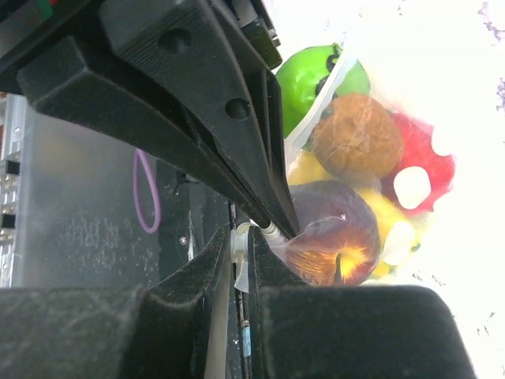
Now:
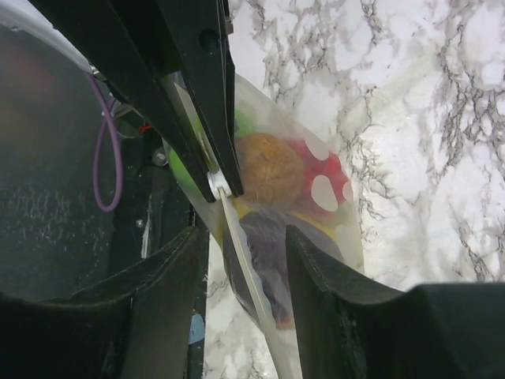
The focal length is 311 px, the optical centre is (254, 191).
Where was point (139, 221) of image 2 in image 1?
[182, 238]
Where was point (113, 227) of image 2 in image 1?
[159, 246]
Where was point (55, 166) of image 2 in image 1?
[100, 194]
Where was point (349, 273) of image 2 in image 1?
on the gripper
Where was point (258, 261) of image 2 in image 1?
moved
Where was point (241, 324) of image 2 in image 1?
hidden
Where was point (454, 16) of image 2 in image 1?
out of view
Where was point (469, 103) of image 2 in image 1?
out of view
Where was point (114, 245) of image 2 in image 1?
[163, 264]
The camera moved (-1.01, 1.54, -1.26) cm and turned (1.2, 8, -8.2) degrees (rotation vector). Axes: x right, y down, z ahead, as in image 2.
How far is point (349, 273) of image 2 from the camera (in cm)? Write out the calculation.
In image 1: it moves with the camera, so can't triangulate
Depth ≈ 8.7 cm
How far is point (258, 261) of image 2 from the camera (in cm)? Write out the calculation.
In image 1: it moved, so can't triangulate
Depth ≈ 16.4 cm
